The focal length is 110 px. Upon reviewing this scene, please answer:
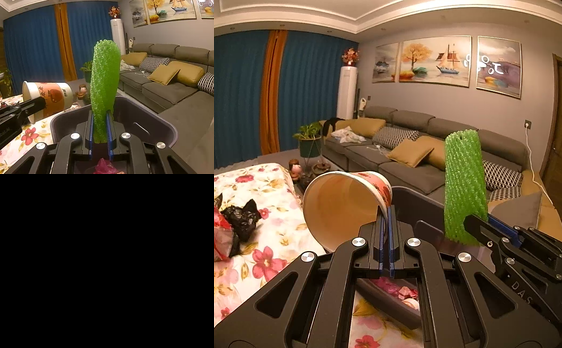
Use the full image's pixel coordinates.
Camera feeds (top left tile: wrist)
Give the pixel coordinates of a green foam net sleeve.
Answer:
(105, 84)

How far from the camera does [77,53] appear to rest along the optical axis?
303.6cm

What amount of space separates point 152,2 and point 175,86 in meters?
1.925

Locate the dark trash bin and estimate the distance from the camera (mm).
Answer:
(165,122), 224 mm

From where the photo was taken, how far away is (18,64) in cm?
242.8

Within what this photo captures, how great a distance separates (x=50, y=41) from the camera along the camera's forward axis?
2664 millimetres

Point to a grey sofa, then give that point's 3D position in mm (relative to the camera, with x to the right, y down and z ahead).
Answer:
(182, 86), at (1012, -6, 1271)

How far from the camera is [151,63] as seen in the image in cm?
194.5

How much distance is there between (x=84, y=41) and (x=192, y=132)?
124.76 inches

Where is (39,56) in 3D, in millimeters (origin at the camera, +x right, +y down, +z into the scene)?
(-1840, -853, 2649)

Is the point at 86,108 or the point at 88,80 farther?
the point at 88,80

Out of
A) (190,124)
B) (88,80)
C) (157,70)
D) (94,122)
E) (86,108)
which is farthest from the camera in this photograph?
(157,70)

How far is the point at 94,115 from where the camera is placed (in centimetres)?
11.2

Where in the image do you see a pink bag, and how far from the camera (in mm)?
(104, 168), 314 mm

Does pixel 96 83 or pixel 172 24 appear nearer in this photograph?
pixel 96 83

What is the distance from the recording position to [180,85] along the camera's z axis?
52.00 inches

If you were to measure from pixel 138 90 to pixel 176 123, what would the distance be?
101.0cm

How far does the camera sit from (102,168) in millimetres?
314

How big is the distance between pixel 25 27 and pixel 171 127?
3.591 m

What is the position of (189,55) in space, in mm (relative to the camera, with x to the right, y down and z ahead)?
(1308, -478, 1387)

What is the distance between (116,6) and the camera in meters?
3.031
